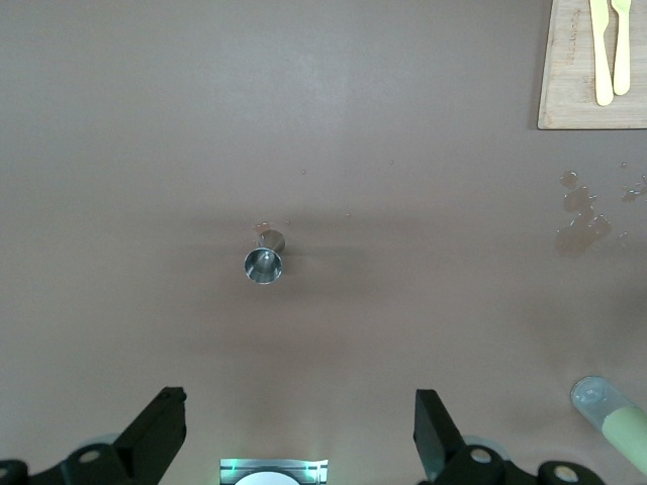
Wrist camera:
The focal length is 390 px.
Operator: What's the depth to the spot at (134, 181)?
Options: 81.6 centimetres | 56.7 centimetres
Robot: 56.7 centimetres
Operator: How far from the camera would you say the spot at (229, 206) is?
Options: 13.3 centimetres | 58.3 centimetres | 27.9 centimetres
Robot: 58.3 centimetres
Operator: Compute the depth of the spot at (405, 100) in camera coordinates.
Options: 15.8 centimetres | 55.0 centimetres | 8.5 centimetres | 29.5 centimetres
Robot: 55.0 centimetres
